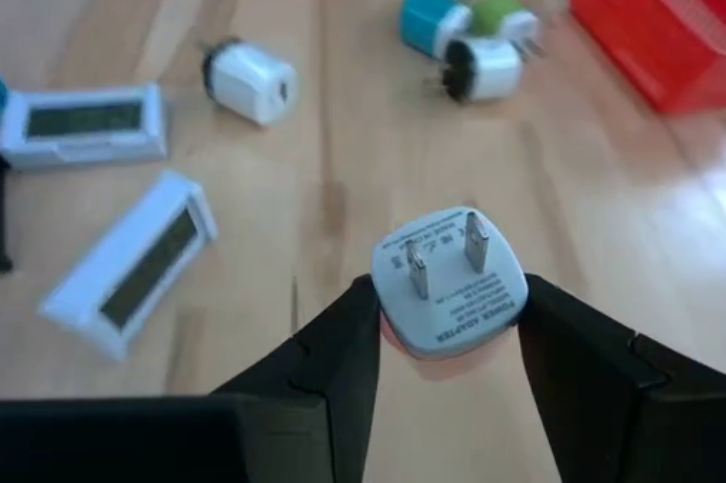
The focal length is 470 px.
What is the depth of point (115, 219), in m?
0.20
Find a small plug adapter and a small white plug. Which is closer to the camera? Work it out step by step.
Small plug adapter: at (448, 282), depth ≈ 9.7 cm
Small white plug: at (247, 79), depth ≈ 21.9 cm
Compare the depths: 9.7 < 21.9
Answer: small plug adapter
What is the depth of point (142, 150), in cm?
21.3
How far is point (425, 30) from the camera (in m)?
0.28
